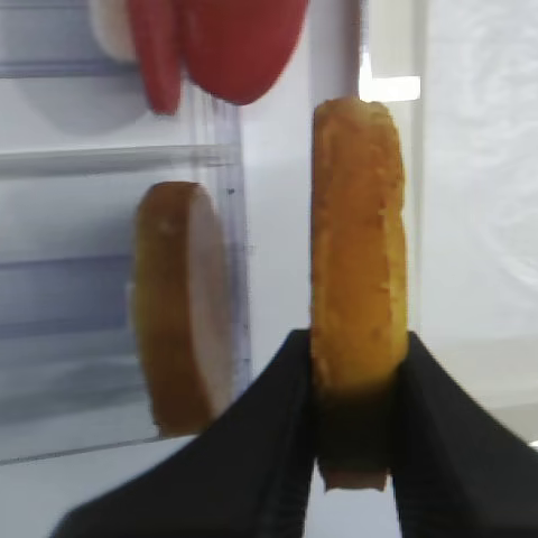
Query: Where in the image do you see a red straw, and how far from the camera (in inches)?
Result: This photo doesn't show any red straw.
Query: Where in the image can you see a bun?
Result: (359, 270)
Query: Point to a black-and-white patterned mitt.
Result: I don't see the black-and-white patterned mitt anywhere in the frame.
